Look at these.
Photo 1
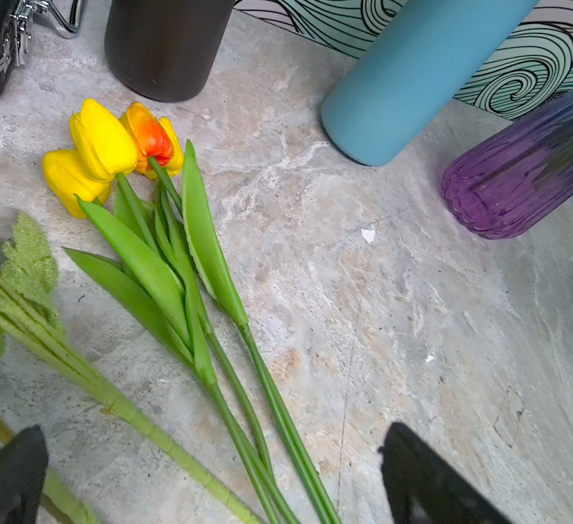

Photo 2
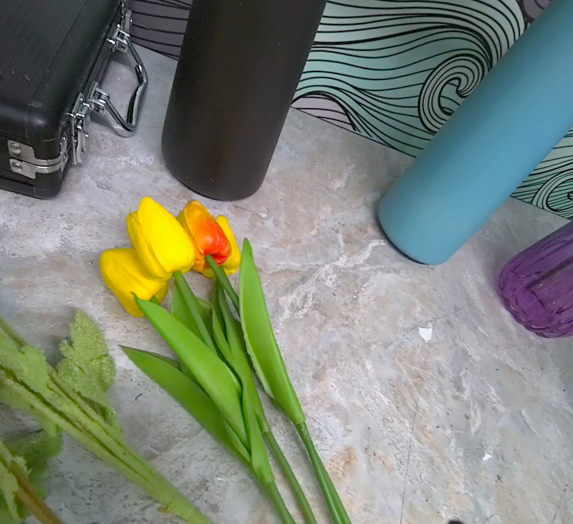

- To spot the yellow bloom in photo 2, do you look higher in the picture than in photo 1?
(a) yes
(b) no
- (b)
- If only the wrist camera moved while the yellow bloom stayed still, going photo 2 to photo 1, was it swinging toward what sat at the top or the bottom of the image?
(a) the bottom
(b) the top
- (a)
